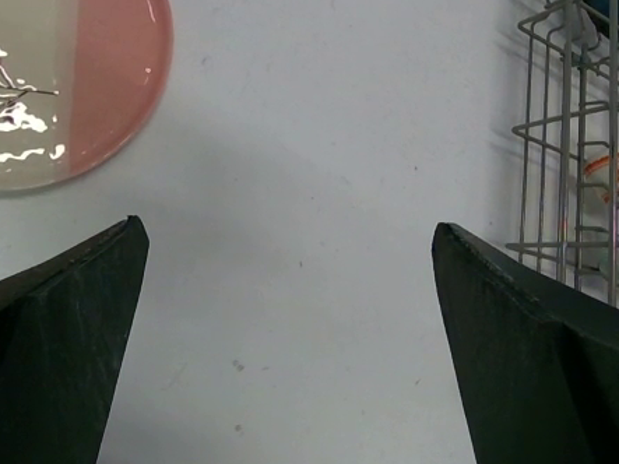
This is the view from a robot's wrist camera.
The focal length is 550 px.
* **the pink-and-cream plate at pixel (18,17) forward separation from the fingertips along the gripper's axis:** 18.8 cm
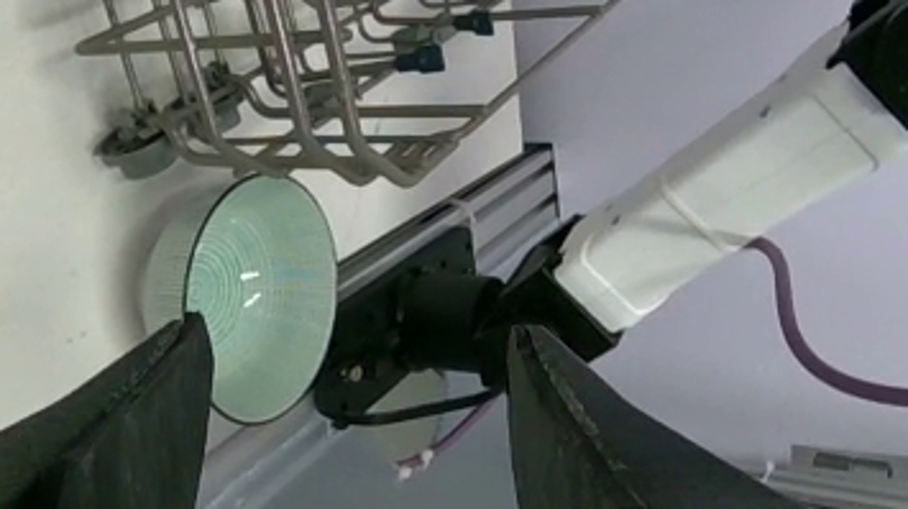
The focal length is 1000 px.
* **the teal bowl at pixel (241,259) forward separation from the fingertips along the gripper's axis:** 20.5 cm
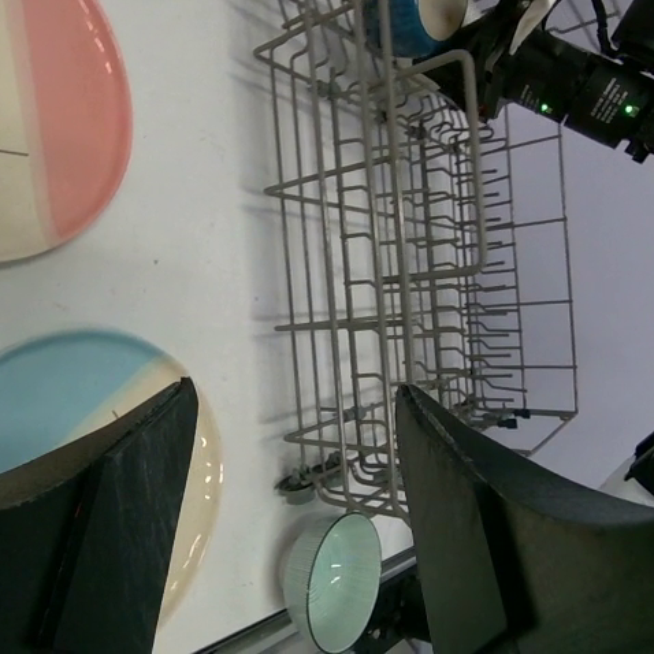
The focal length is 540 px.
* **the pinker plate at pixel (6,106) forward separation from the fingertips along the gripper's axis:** 19.5 cm
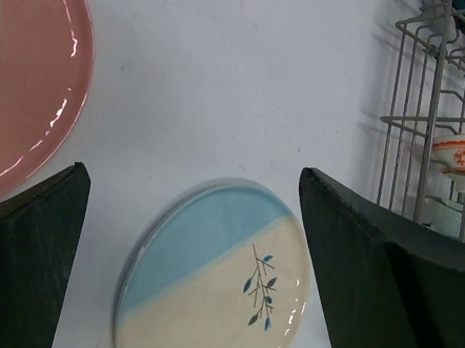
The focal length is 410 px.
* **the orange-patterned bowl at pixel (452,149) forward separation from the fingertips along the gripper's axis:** 20.4 cm
